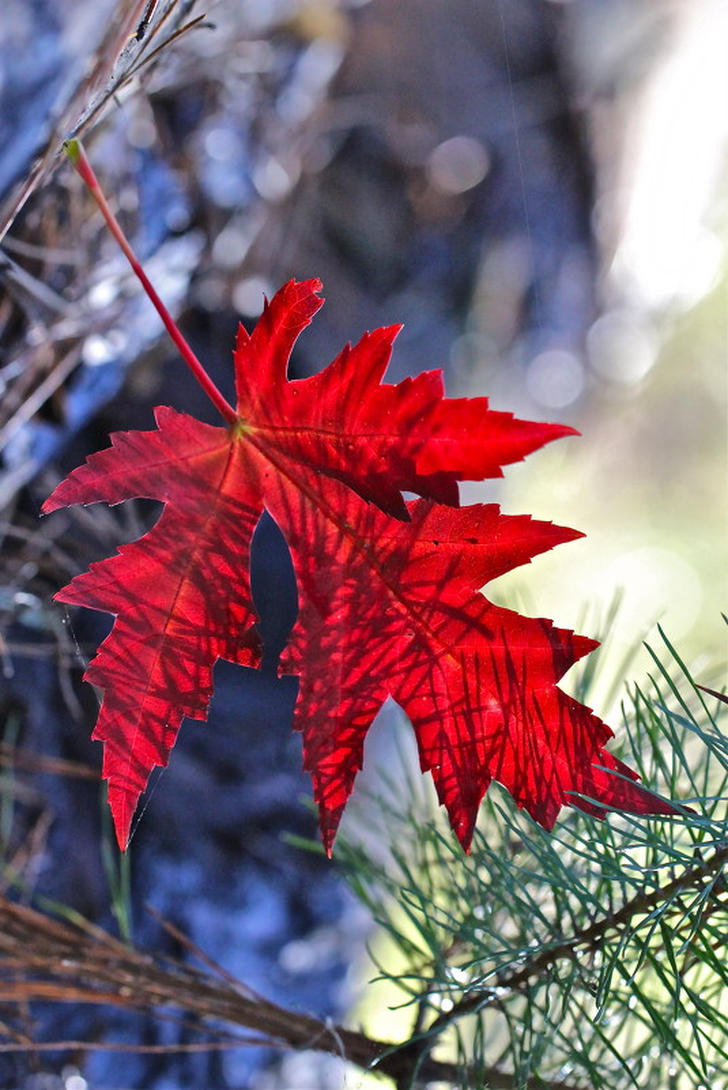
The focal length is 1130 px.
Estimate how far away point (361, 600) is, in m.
0.153
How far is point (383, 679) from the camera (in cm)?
15.0
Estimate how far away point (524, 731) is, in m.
0.140
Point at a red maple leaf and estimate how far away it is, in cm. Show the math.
Position in the image: (343, 580)
Edges: (120, 433), (670, 808)
Span in pixels = √((670 - 120)² + (808 - 433)²) = 666 px
Actual span ≈ 8.8 cm
Distance = focal length · actual span / span in pixels = 1130 · 8.8 / 666 = 14.9 cm
